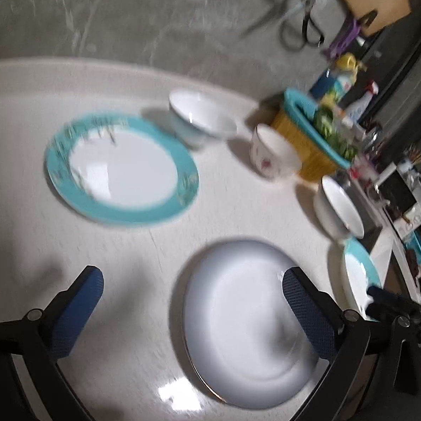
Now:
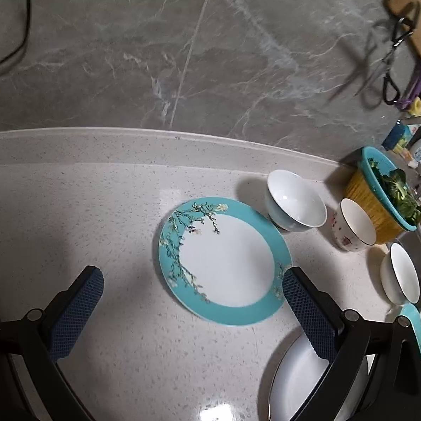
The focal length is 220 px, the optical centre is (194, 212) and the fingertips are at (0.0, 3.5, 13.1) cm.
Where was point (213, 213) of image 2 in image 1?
[112, 126]
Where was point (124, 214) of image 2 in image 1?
[24, 133]
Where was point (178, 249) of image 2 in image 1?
[68, 152]
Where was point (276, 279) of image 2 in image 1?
[179, 188]
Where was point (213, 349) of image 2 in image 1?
[101, 256]
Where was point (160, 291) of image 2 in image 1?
[46, 192]
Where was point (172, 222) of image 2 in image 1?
[66, 130]
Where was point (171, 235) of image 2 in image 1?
[64, 140]
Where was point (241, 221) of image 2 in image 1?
[141, 135]
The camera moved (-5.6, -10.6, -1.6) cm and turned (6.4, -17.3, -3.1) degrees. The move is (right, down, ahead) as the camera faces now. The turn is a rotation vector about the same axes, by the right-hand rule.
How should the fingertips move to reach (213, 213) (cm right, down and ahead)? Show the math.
Same point in image 1: (112, 126)
Lens distortion: too large to triangulate
Estimated depth ~ 36.2 cm
Right of the camera ~ 3.3 cm
Down from the camera ~ 0.3 cm
From the fingertips = (right, down, depth) - fingertips = (3.3, 0.3, 36.2) - (0.0, 3.5, 13.1) = (3.3, -3.2, 23.1) cm
Between the fingers? no
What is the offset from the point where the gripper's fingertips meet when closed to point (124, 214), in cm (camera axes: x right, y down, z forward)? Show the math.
Same point in image 1: (24, 133)
Lens distortion: too large to triangulate
Estimated depth ~ 31.9 cm
Right of the camera ~ -10.5 cm
Down from the camera ~ 0.4 cm
From the fingertips = (right, down, depth) - fingertips = (-10.5, 0.4, 31.9) - (0.0, 3.5, 13.1) = (-10.5, -3.1, 18.8) cm
Between the fingers? no
